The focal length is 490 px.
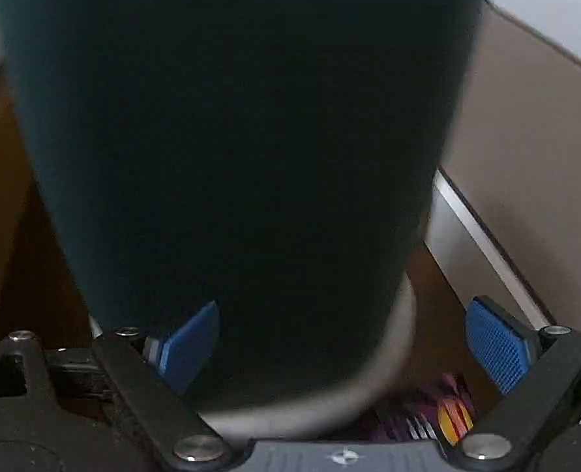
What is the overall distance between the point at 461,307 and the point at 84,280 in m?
0.499

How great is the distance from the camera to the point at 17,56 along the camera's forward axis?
0.470 ft

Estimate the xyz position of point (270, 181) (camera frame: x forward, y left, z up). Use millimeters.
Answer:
(189, 8, 21)

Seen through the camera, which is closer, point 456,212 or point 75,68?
point 75,68

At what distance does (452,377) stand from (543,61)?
324 mm

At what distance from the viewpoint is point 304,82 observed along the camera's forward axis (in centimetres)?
16.1

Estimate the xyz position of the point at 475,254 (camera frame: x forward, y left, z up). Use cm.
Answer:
(55.6, -21.9, -2.5)

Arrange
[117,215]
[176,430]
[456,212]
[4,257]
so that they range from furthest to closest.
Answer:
[456,212]
[4,257]
[117,215]
[176,430]

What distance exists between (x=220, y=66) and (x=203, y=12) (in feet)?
0.064

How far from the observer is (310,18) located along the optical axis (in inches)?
5.66

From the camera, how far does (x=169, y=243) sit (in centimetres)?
20.2

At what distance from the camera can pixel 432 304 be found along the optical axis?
1.989 ft

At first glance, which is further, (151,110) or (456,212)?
(456,212)

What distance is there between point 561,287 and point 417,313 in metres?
0.208

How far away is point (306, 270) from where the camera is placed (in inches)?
9.10

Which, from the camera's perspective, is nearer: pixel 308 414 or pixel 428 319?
pixel 308 414

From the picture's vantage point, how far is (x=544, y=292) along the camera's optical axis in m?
0.448

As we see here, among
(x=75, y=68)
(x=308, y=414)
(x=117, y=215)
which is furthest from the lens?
(x=308, y=414)

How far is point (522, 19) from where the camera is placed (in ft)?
1.342

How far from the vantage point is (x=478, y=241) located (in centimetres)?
54.5

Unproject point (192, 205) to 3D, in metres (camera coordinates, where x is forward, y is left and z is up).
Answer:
(0.189, 0.039, 0.012)

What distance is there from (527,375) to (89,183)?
0.160 meters

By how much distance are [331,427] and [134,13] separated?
11.81 inches
